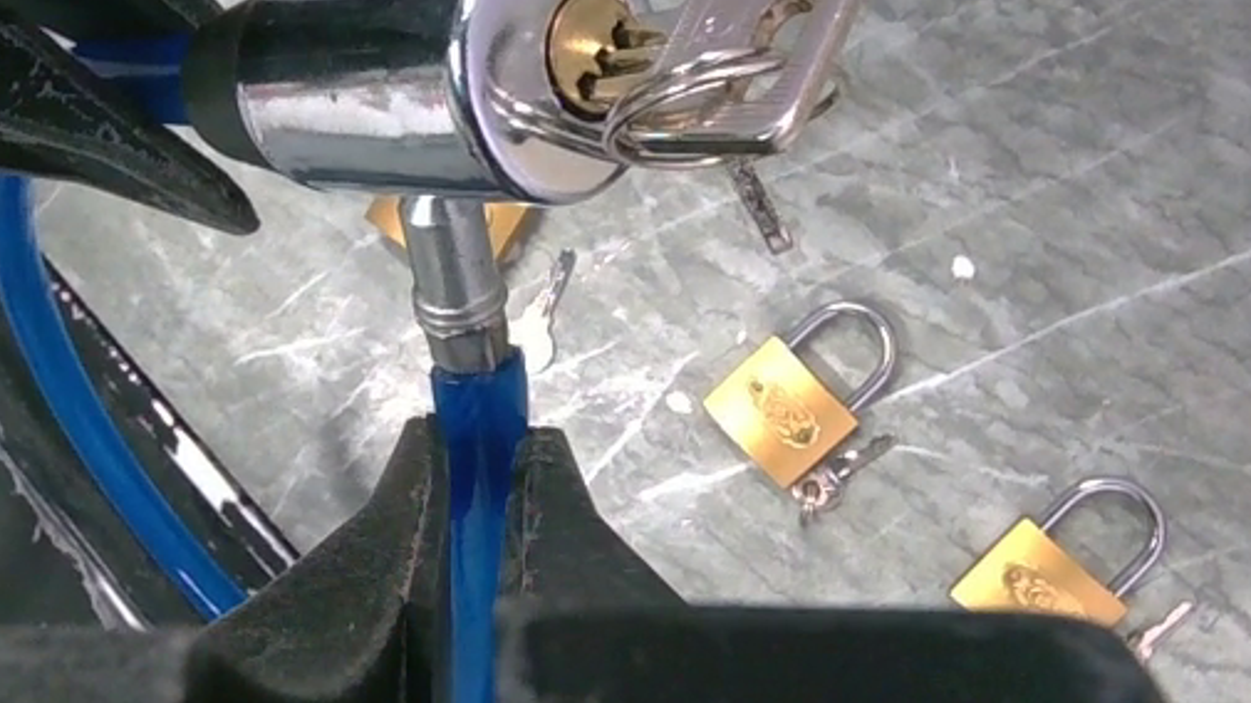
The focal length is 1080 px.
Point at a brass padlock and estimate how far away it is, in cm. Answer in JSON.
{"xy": [1024, 575], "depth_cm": 30.4}
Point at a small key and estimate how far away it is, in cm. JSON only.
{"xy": [536, 323], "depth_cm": 35.8}
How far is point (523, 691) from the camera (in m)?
0.033
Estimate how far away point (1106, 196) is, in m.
0.310
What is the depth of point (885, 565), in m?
0.325
